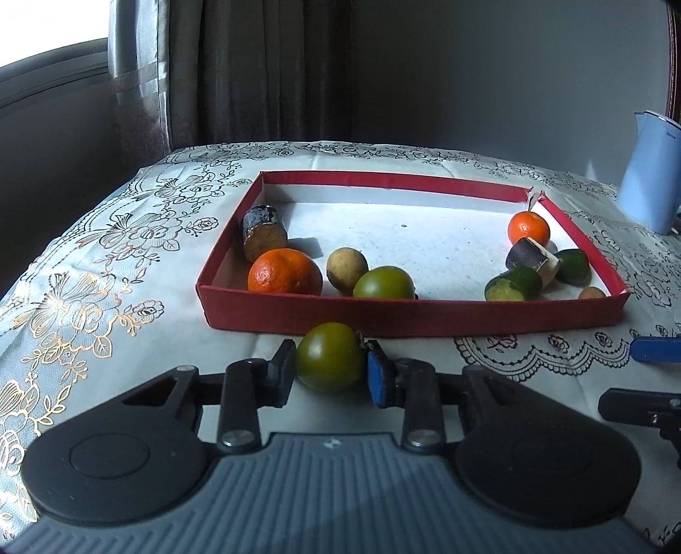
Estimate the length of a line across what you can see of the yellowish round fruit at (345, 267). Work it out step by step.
Real span ≈ 2.7 cm
Edge pixels: (333, 286), (357, 250)
Span in the image = √((357 − 333)² + (286 − 250)²) = 43 px
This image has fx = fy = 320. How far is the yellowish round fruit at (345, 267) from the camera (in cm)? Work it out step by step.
Depth = focal length × real span ÷ span in the image = 320 × 2.7 ÷ 43 = 20.1 cm
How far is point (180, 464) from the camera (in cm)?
4.8
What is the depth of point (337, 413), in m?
0.141
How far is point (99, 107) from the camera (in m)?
0.491
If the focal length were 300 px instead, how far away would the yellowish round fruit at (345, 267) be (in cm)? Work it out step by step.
Depth = focal length × real span ÷ span in the image = 300 × 2.7 ÷ 43 = 18.8 cm
